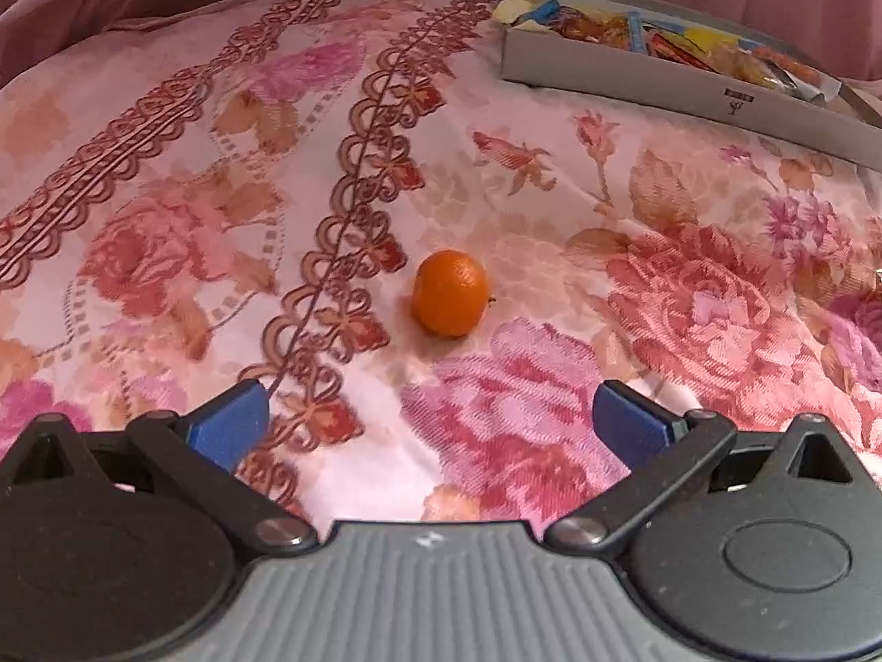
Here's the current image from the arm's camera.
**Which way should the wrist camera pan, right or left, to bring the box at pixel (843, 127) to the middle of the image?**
right

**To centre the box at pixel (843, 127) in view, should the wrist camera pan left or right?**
right

